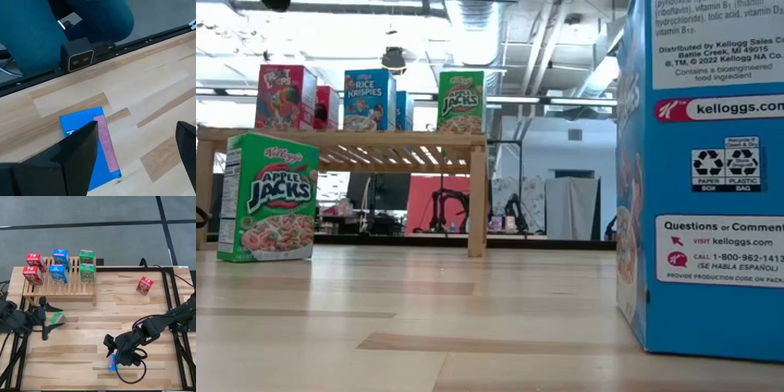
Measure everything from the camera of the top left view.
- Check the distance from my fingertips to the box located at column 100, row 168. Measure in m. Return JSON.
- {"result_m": 0.073}
